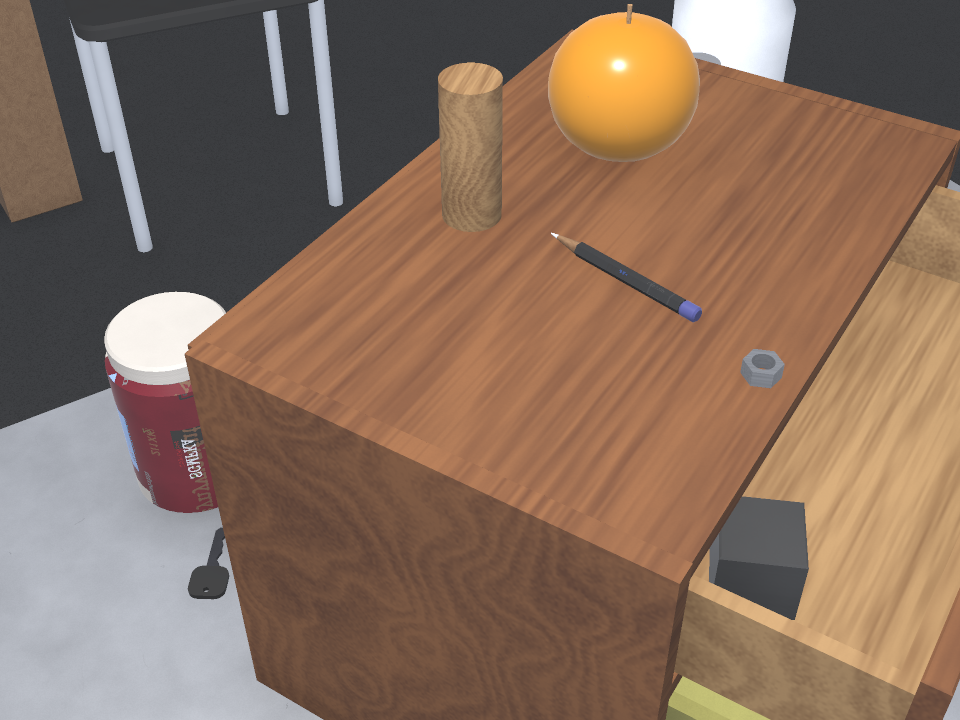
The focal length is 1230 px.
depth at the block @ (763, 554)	53 cm
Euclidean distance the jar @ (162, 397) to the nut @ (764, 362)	39 cm
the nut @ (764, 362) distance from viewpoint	56 cm
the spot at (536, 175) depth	68 cm
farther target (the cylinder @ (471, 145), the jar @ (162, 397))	The jar
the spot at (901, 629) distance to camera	55 cm
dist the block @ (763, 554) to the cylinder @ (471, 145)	24 cm
